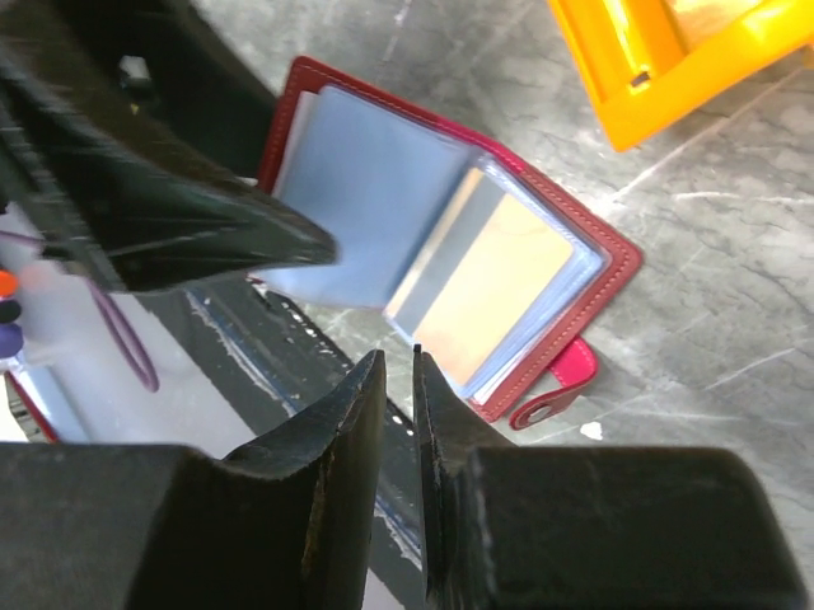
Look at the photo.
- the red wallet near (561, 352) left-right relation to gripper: right
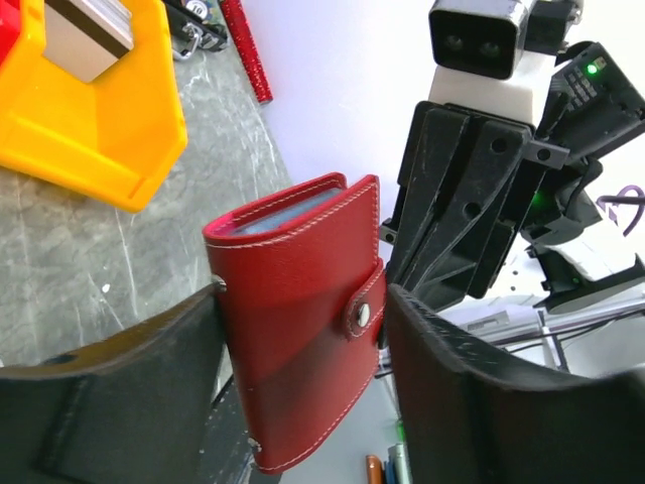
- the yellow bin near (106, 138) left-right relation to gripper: left
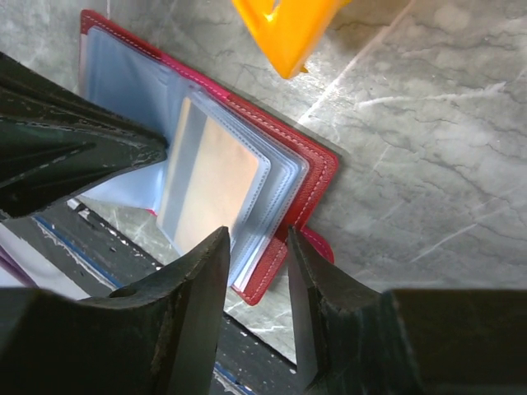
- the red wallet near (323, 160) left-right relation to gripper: right
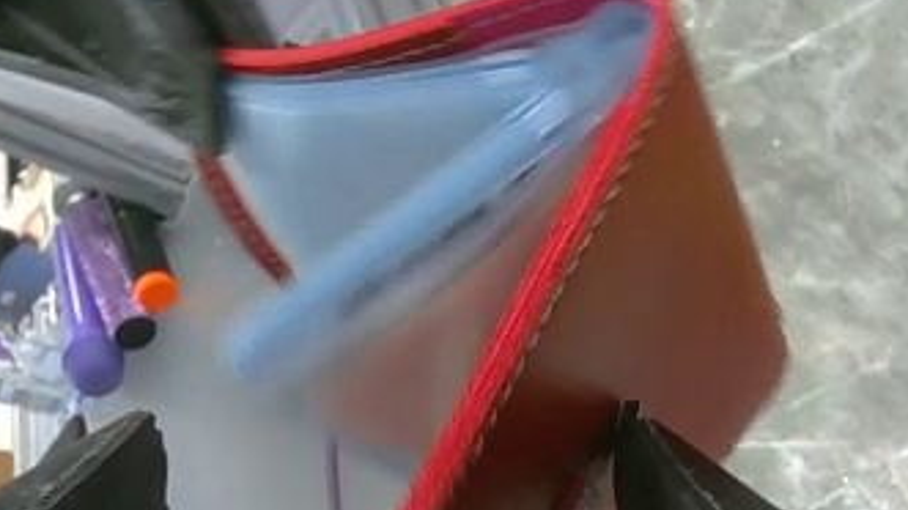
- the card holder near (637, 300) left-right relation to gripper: right
